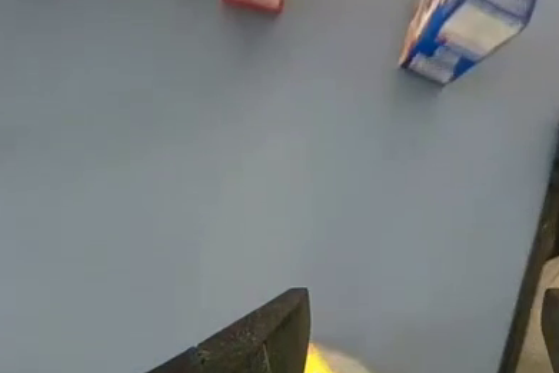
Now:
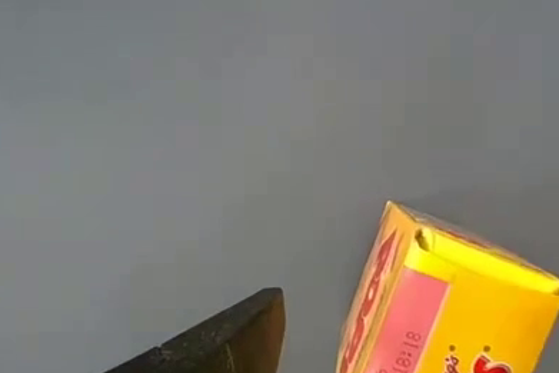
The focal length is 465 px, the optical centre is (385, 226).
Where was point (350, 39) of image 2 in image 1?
[285, 225]
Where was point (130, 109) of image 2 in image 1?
[116, 267]
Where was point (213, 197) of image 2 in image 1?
[174, 333]
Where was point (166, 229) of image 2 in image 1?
[133, 358]
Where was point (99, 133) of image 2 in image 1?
[88, 284]
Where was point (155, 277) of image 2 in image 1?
out of view
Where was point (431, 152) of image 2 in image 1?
[335, 302]
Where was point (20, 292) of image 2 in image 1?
out of view
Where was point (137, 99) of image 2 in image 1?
[123, 260]
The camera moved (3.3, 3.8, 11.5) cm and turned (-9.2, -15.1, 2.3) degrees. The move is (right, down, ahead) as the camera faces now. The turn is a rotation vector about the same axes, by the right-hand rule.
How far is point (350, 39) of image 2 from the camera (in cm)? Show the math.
In image 1: (285, 225)
Lens distortion: small
Without the rotation = (285, 225) rotated by (9.2, 15.1, -2.3) degrees = (407, 152)
Shift in y = 152 - 39 = 113 px
Pixels from centre = 152 - 226 = -74 px
Depth = (focal length · move down - pixels from centre · move ahead) / shift = (465 · 3.8 - (-74) · 11.5) / 113 = (1767 - (-851)) / 113 = 2618 / 113 = 23.2 cm
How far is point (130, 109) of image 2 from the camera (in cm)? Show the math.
In image 1: (116, 267)
Lens distortion: small
Without the rotation = (116, 267) rotated by (9.2, 15.1, -2.3) degrees = (262, 199)
Shift in x = 262 - 130 = 132 px
Pixels from centre = 262 - 385 = -123 px
Depth = (focal length · move right - pixels from centre · move ahead) / shift = (465 · 3.3 - (-123) · 11.5) / 132 = (1534.5 - (-1414.5)) / 132 = 2949 / 132 = 22.3 cm
